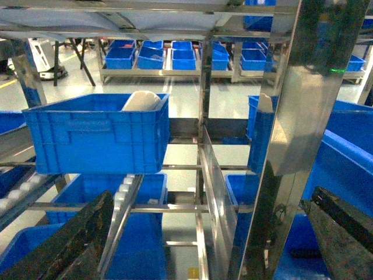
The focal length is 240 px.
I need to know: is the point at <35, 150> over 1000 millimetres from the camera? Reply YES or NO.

NO

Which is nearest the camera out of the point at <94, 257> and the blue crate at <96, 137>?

the point at <94, 257>

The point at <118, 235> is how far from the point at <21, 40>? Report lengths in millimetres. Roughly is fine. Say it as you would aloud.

seven hundred sixty-six millimetres

